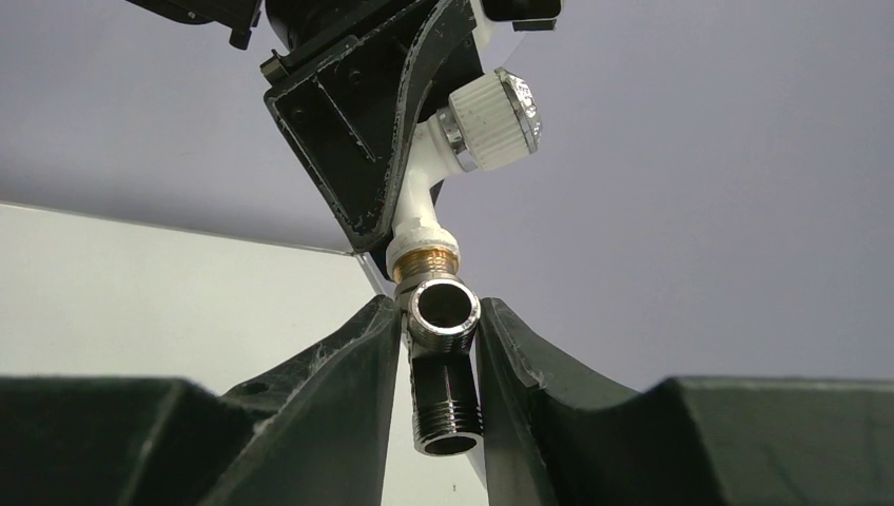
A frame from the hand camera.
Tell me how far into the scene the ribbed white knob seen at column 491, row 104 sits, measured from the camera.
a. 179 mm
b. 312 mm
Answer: a. 179 mm
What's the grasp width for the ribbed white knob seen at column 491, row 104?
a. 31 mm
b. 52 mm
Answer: a. 31 mm
